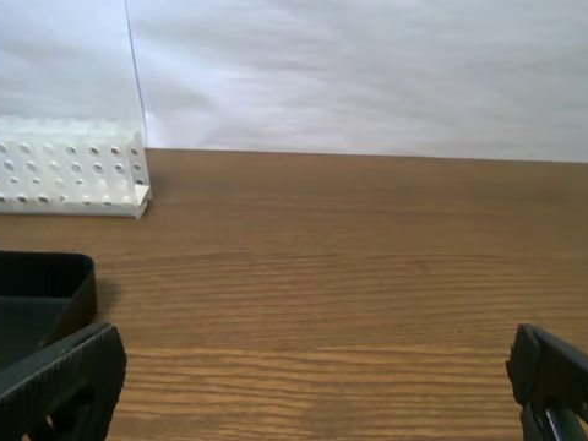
(1) What's the camera's distance to pixel <392, 413>?
Solution: Approximately 10.4 inches.
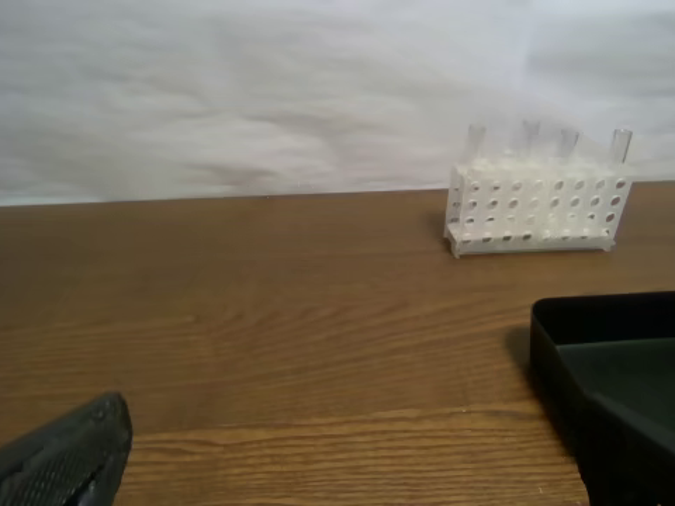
(2) What's the camera's distance to pixel <454, 347>?
Solution: Approximately 14.4 inches.
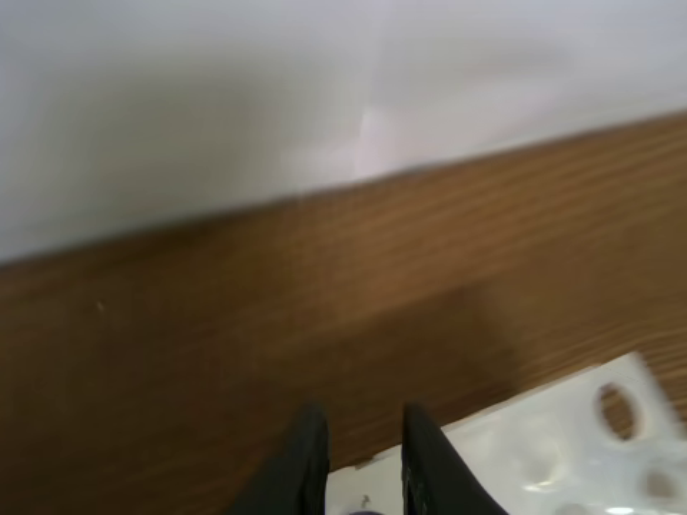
(3) What's the camera's distance to pixel <567, 292>?
Solution: Approximately 9.9 inches.
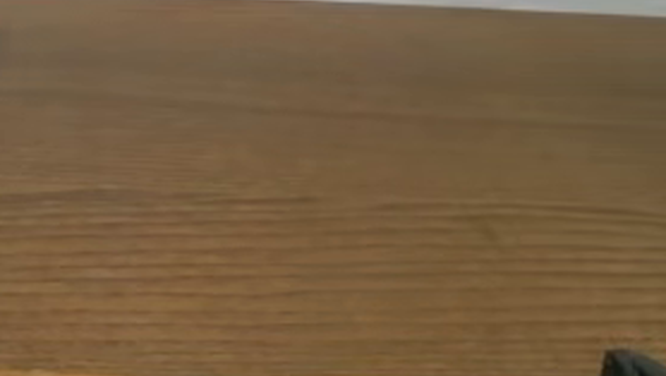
(4) What's the camera's distance to pixel <463, 269>?
Solution: Approximately 15.3 inches.
